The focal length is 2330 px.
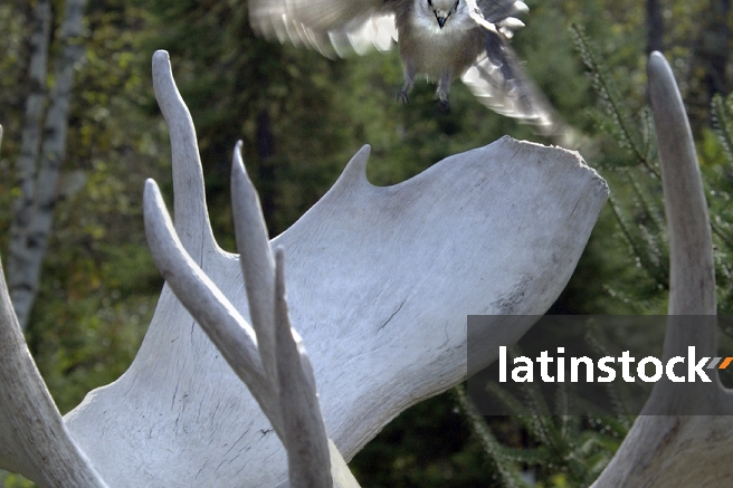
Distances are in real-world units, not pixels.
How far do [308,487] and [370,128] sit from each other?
56.3 feet

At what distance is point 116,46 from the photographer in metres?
25.3

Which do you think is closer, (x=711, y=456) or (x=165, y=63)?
(x=711, y=456)

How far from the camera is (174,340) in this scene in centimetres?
538

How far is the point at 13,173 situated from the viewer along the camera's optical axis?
25575mm

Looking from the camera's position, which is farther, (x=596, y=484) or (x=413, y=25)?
(x=413, y=25)

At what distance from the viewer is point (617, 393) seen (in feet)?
26.5

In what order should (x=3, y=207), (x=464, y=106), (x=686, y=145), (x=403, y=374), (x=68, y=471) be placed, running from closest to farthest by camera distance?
(x=686, y=145) < (x=68, y=471) < (x=403, y=374) < (x=464, y=106) < (x=3, y=207)

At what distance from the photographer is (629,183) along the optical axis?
27.6 feet

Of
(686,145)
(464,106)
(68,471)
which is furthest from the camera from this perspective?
(464,106)

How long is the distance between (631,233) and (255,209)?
4.87 meters

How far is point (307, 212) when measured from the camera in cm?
589

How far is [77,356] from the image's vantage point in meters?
21.0

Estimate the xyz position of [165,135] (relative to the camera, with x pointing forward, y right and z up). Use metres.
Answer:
(19.82, -1.70, 0.92)

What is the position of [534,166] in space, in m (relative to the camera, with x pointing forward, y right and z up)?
(5.30, 0.38, 0.18)

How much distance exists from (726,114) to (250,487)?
12.3 ft

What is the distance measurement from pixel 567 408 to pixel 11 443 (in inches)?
158

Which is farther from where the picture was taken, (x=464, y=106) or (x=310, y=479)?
(x=464, y=106)

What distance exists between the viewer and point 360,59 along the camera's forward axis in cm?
2087

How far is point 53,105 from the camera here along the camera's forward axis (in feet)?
65.7

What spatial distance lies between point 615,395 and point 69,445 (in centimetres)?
406

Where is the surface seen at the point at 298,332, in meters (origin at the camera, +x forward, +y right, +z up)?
(5.30, -0.15, -0.20)

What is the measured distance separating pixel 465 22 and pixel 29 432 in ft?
6.83
